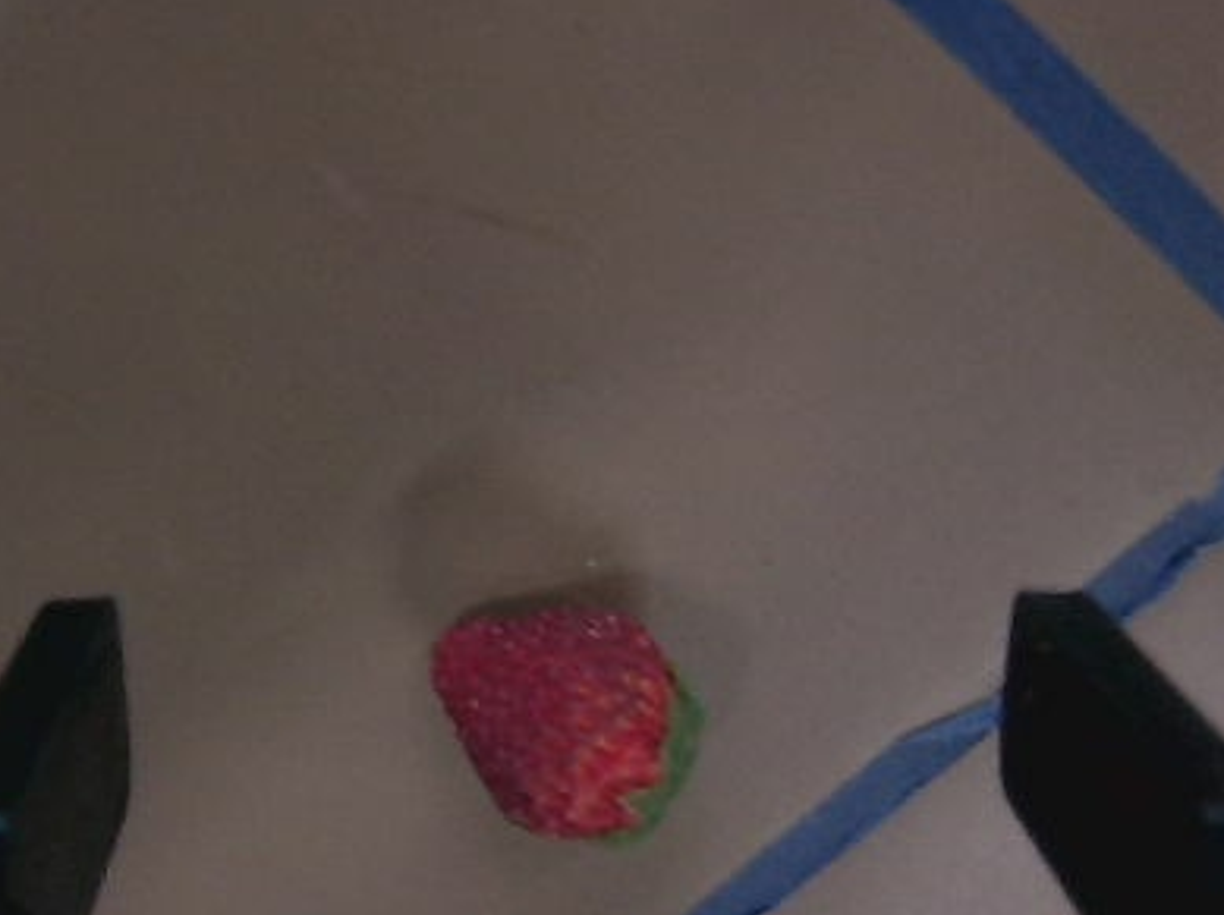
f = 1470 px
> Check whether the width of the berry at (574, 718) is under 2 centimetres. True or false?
False.
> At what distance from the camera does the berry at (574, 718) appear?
19.8 centimetres.
